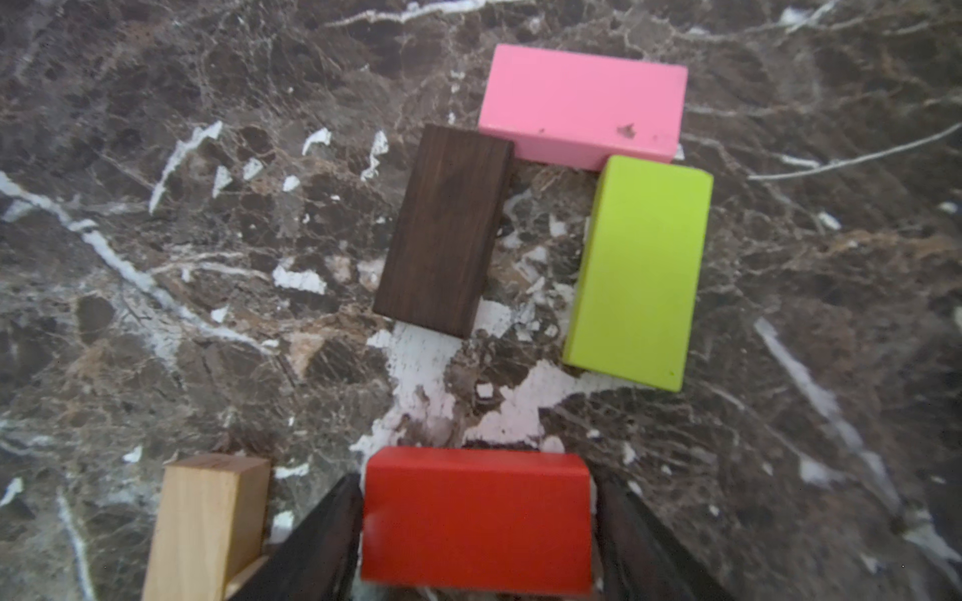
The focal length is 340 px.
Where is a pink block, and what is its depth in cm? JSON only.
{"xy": [580, 104], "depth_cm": 10.4}
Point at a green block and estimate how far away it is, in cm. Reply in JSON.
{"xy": [640, 271], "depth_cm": 9.5}
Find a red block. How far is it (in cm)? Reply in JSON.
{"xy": [476, 520], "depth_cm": 8.7}
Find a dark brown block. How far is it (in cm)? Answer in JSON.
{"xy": [442, 232], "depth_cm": 10.2}
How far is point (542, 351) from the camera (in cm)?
10.9
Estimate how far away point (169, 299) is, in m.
0.124
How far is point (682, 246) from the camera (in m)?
0.096
